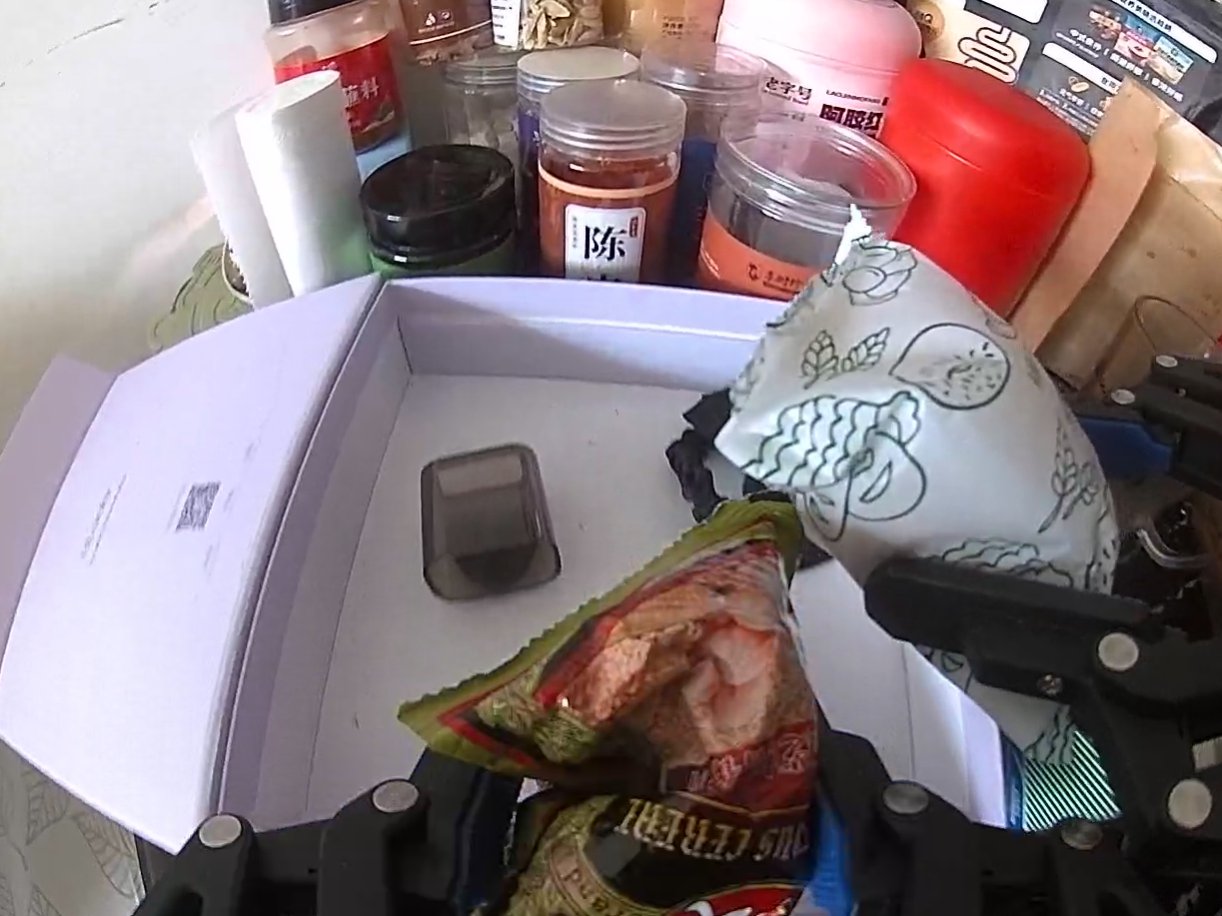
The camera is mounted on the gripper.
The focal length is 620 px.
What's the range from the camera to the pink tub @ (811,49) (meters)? 0.224 meters
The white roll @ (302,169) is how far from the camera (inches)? 8.2 inches
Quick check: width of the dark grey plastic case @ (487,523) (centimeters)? 4.5 centimeters
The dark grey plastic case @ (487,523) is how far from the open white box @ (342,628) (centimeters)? 7.5 centimeters
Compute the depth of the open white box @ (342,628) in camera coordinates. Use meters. 0.210 meters
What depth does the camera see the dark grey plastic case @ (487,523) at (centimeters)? 20.2 centimeters
